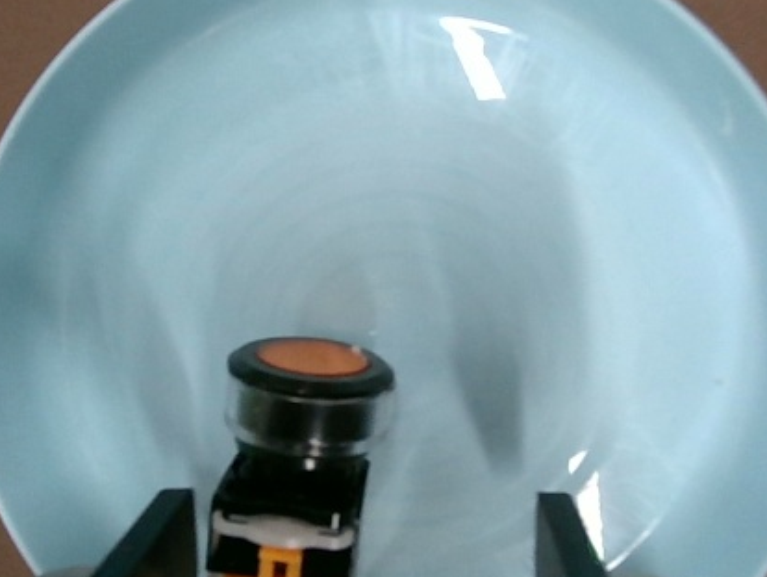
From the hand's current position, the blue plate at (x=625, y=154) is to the right.
